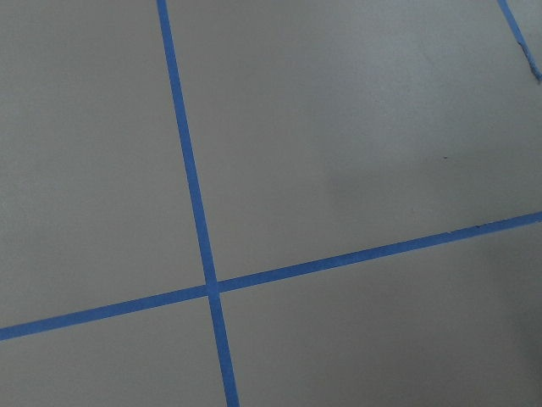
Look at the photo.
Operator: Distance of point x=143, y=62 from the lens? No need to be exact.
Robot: Approx. 416 mm
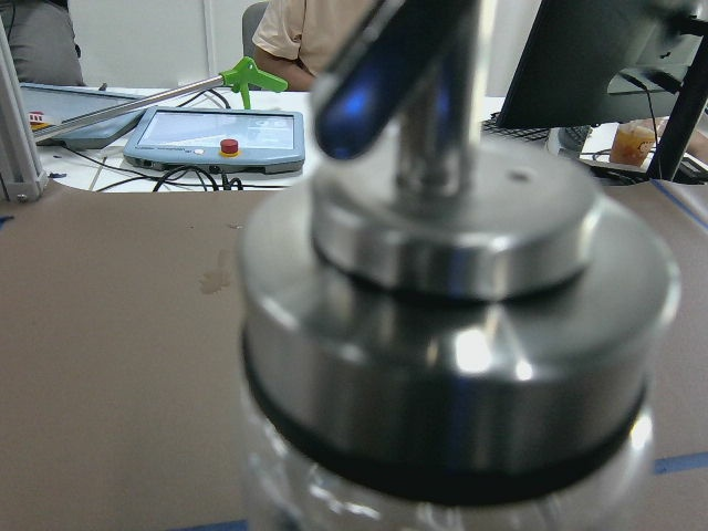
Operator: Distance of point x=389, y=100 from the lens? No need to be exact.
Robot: Approx. 142 mm
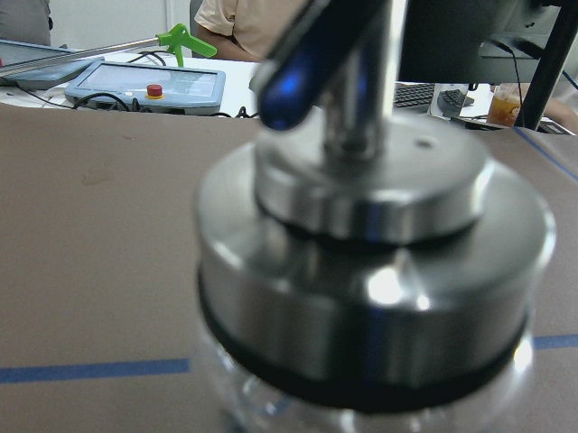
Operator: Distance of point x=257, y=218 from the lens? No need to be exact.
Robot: Approx. 193 mm
